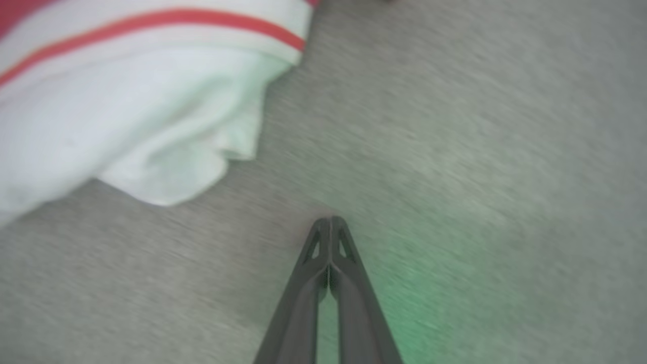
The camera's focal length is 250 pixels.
[request] More than 20cm between the camera and the point at <152, 259>? Return a boolean.
[reply] False
[request] How far is the point at <114, 316> from me, looking through this camera in cm?
[reply] About 11.8cm
[request] depth from camera for the point at <78, 241>
Answer in cm.
[reply] About 11.7cm
[request] Can you estimate how far the point at <78, 241> is from the point at <287, 178> in cm?
[reply] About 10.7cm
[request] Tell me how far it is between the point at <114, 316> and the point at <419, 119>. Answer in cm.
[reply] About 17.5cm
[request] How far apart, point to point, are the point at <270, 196> and the point at <152, 259> in cm?
[reply] About 6.4cm
